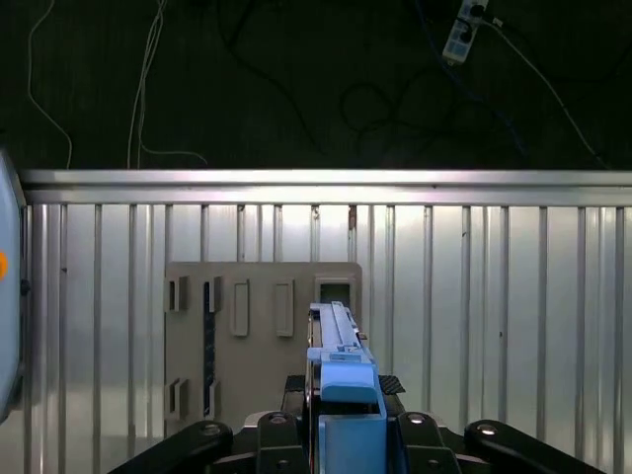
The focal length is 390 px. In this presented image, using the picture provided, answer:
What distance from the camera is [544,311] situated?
1.342 feet

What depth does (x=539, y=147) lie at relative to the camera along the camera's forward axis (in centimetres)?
122.7

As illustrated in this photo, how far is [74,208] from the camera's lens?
430 mm

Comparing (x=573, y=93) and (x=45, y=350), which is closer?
(x=45, y=350)

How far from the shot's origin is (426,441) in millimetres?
103

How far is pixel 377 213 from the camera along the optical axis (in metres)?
0.417

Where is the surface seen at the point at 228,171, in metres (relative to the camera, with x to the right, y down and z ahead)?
(-0.093, -0.077, 0.423)

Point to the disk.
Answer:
(342, 347)

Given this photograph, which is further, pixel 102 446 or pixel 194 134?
pixel 194 134

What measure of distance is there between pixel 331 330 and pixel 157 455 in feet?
0.373

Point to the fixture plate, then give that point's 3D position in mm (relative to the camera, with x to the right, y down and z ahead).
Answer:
(257, 326), at (-60, 88, 411)

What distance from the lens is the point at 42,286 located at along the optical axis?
43.2cm

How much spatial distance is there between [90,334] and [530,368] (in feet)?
1.566

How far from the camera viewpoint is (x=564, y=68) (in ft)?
4.008

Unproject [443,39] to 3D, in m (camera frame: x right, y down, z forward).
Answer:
(0.412, -0.646, 1.236)

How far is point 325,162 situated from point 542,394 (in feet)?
3.179

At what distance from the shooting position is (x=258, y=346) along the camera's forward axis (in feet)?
1.351

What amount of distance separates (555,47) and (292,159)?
903 millimetres

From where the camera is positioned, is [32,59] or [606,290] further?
[32,59]
